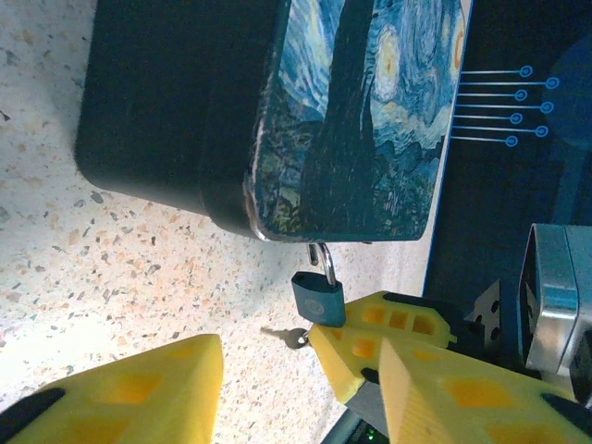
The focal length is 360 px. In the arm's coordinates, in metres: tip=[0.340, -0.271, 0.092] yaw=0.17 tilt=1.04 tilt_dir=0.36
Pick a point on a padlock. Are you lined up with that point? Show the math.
Padlock: pixel (317, 291)
Going straight down, the gripper lands at: (116, 280)
Gap right in the picture ≈ 0.062 m
Gap up in the picture ≈ -0.019 m
Picture right, in the arm's axes = (cos(yaw), sin(yaw)) = (cos(0.17), sin(0.17)) = (0.986, 0.169)
Picture up, in the arm's axes = (-sin(yaw), cos(yaw)) = (-0.169, 0.986)
Move = gap right * picture right + gap up * picture up = 0.062 * (0.986, 0.169) + (-0.019) * (-0.169, 0.986) = (0.064, -0.008) m
Target = tip + move = (0.340, -0.271) + (0.064, -0.008) = (0.404, -0.279) m
Distance to move = sqrt(0.064^2 + (-0.008)^2) = 0.064 m
Lined up (within 0.02 m)? 0.064 >= 0.02, so no
